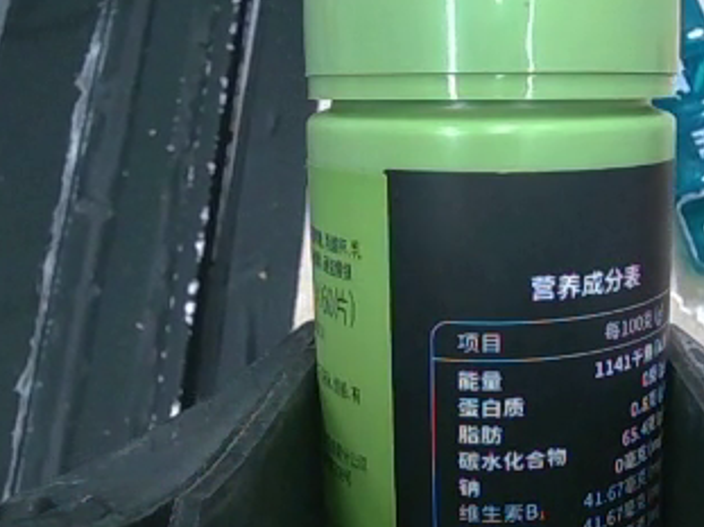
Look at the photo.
> Does the surface at <91, 188> lie beyond 80 centimeters of the camera? Reply YES or NO.
NO
> Who is nearer to the camera, the surface at <614, 320> or the surface at <28, 469>?
The surface at <614, 320>
> Depth to the surface at <252, 258>, please.
37.7 centimeters
> checking depth order, the surface at <537, 471> or the surface at <130, 109> nearer the camera?
The surface at <537, 471>
